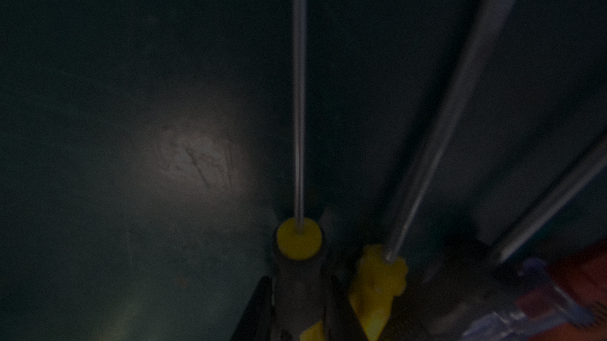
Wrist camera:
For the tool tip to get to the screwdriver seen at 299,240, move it 0.2 centimeters to the left, 3.8 centimeters up and 0.8 centimeters back.
